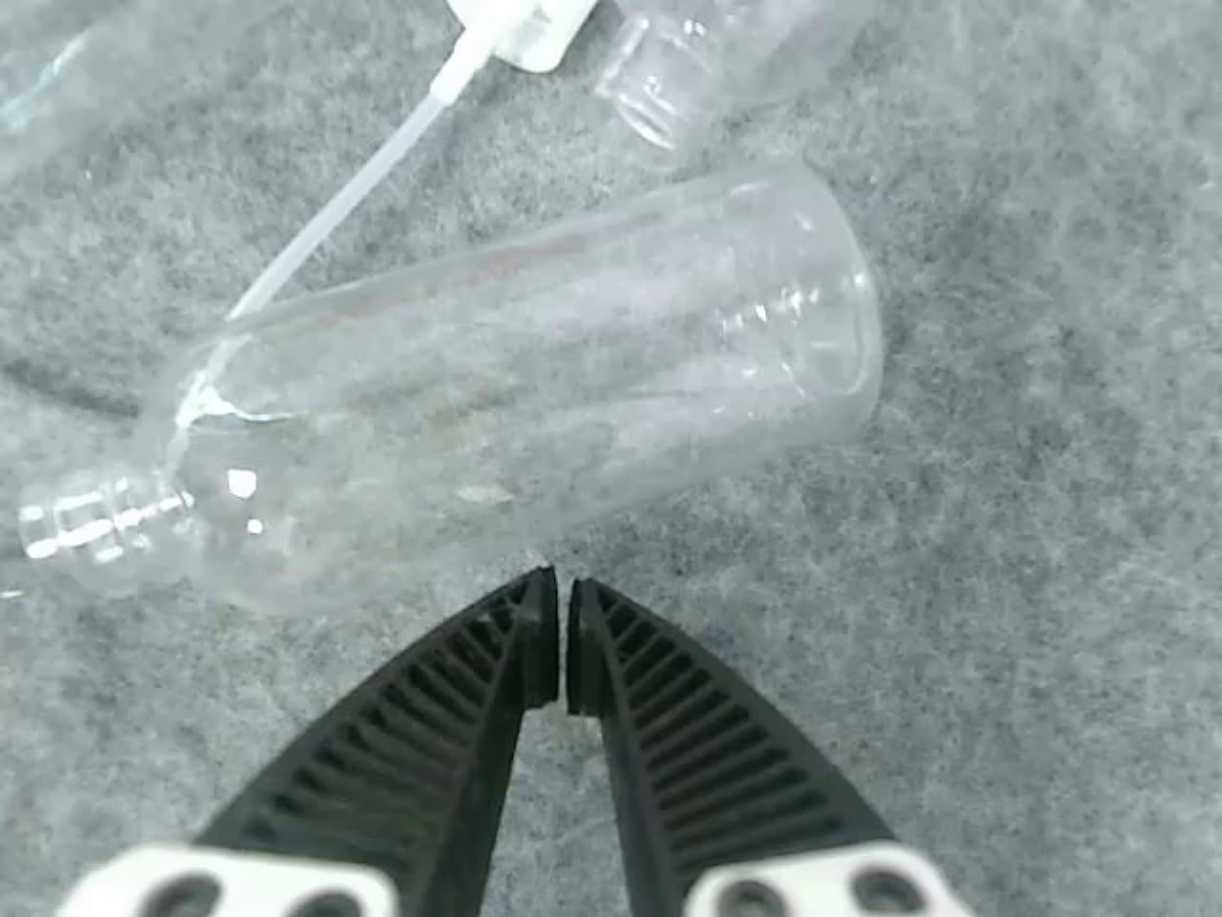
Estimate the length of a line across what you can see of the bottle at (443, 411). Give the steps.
Physical span: about 13.7 cm
Edges: (32, 549), (869, 270)
Span in the image = sqrt((869 - 32)^2 + (549 - 270)^2) = 882 px
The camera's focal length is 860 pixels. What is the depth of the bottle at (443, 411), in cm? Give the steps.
Depth = focal length * physical span / span in the image = 860 * 13.7 / 882 = 13.4 cm
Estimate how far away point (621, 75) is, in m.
0.153
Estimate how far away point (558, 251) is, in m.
0.143
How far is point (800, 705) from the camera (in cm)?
13.7
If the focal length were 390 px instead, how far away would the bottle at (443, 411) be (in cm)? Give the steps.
Depth = focal length * physical span / span in the image = 390 * 13.7 / 882 = 6.1 cm
